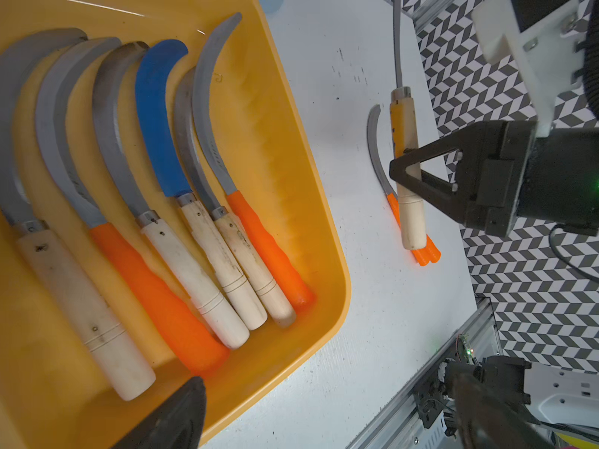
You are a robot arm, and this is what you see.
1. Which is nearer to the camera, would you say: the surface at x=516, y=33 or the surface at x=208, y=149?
The surface at x=516, y=33 is closer to the camera.
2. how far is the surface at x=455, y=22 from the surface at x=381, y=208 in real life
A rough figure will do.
approx 50 centimeters
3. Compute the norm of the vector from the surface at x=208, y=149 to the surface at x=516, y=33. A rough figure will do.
They're about 25 centimeters apart.
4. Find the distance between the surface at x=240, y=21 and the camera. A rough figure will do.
I'd say 26 centimeters.
